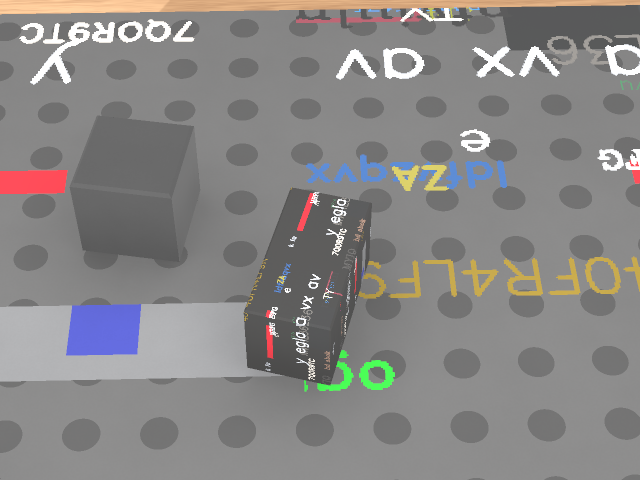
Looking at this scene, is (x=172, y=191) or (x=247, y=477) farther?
(x=172, y=191)

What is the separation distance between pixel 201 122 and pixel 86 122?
0.183ft

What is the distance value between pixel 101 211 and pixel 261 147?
98 millimetres

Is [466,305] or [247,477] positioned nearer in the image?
[247,477]

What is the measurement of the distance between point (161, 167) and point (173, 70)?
0.389ft

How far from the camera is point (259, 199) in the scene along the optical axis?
59.7cm

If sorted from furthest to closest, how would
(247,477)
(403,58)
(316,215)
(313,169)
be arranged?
1. (403,58)
2. (313,169)
3. (316,215)
4. (247,477)

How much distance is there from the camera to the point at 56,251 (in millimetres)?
576

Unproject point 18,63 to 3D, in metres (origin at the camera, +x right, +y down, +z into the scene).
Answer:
(-0.152, -0.089, 0.657)

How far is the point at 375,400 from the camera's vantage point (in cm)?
52.5

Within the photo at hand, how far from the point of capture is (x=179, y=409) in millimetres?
521

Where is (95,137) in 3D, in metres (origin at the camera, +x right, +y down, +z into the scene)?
(-0.097, -0.044, 0.561)

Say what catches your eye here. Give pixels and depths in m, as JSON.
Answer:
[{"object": "box", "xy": [308, 286], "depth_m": 0.513}]

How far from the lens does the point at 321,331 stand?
1.647 feet

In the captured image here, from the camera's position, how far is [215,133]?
62.5cm

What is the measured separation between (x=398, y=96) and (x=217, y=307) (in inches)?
6.14

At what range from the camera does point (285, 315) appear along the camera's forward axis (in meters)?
0.504

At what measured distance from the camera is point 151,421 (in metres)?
0.518
